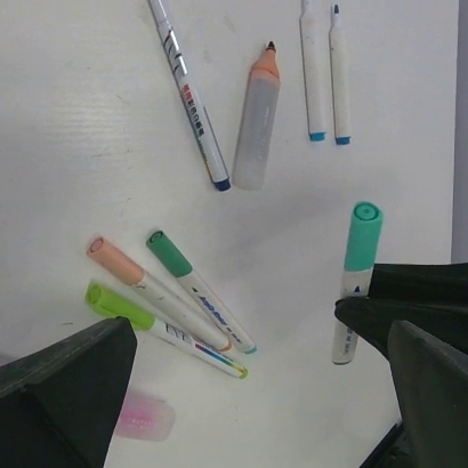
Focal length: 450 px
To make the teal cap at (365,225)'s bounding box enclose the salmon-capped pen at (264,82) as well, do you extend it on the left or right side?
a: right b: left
b
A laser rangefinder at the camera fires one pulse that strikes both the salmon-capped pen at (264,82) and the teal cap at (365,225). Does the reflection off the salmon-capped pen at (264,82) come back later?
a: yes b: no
a
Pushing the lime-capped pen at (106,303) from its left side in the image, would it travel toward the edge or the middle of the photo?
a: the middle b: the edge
a
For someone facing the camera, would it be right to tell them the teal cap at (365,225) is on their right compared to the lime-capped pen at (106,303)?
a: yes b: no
b
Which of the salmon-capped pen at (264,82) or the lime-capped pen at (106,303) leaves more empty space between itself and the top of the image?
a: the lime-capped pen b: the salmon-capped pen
a
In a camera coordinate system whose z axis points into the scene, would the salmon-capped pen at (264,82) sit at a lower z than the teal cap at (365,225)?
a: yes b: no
b
